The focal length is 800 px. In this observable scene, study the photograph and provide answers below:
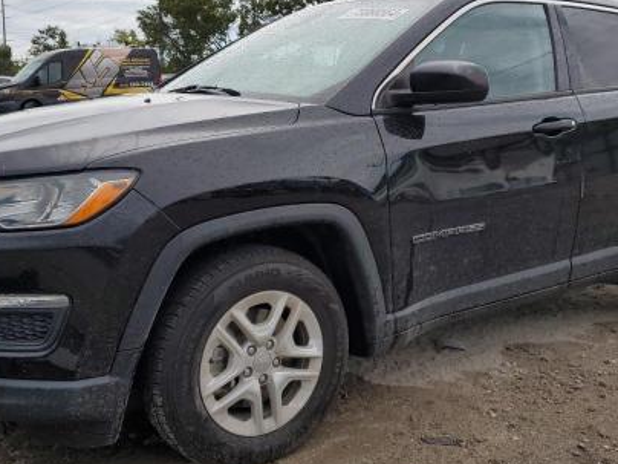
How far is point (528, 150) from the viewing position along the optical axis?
333cm

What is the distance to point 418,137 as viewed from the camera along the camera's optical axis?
9.82 ft

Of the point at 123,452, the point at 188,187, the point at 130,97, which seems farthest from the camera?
the point at 130,97

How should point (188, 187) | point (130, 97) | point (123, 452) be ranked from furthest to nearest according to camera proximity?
1. point (130, 97)
2. point (123, 452)
3. point (188, 187)

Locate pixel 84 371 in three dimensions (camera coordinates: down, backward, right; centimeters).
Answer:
(41, -239, -66)

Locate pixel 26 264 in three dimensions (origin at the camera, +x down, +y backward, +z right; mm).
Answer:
(91, -2298, -801)

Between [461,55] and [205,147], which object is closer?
[205,147]

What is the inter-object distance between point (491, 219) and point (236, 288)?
3.88ft

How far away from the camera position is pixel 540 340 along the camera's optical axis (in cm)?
407

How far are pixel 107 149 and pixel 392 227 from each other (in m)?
1.05

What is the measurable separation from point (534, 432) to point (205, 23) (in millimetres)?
44758

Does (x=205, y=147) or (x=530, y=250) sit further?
(x=530, y=250)

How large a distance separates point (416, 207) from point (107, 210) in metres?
1.16

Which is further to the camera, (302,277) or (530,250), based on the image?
(530,250)

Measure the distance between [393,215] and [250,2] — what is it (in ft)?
153

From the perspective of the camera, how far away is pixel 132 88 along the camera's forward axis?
2109cm

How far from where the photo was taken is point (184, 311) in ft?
8.15

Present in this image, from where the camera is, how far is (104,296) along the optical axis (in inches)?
92.9

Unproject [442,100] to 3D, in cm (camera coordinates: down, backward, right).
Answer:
(-48, -293, 49)

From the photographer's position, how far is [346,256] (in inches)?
112

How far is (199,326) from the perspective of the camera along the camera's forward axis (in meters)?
2.51

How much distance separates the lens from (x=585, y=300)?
4754 millimetres

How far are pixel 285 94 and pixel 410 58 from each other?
506mm
